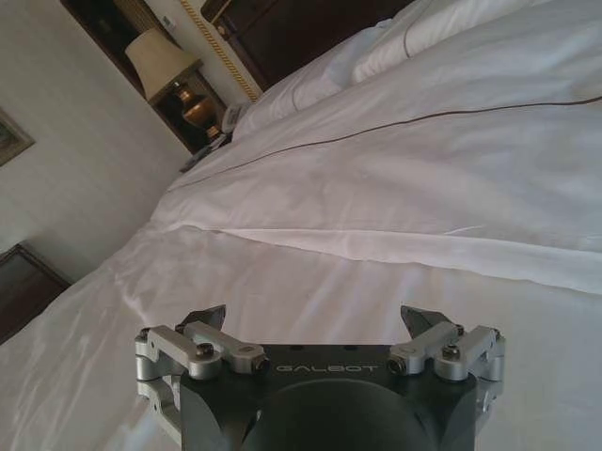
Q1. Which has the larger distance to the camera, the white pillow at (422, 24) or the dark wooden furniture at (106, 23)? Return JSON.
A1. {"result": "dark wooden furniture"}

